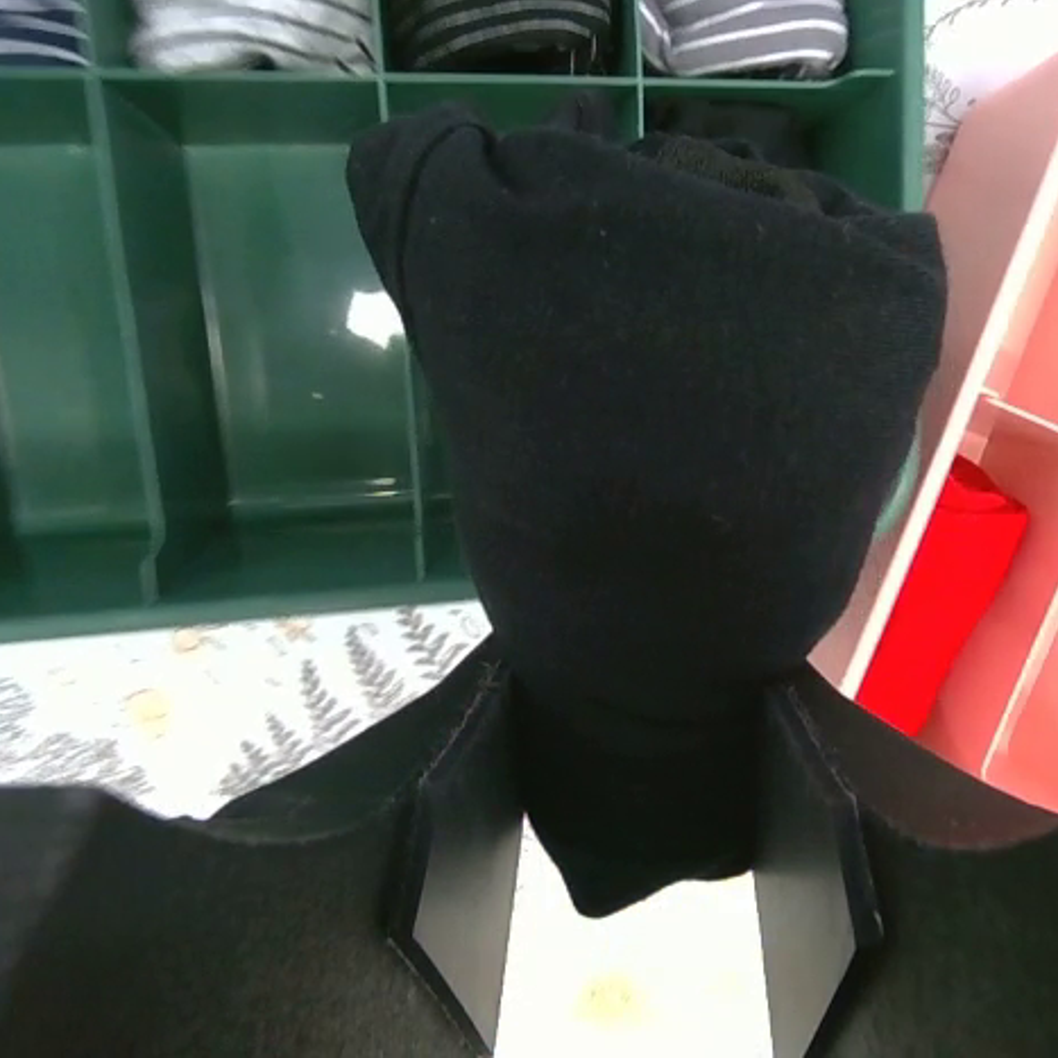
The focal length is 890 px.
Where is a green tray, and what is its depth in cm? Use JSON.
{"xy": [180, 433], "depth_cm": 22.6}
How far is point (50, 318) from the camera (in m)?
0.247
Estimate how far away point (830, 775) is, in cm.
8.2
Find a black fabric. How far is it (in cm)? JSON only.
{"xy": [678, 365], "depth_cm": 8.9}
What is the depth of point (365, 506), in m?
0.274
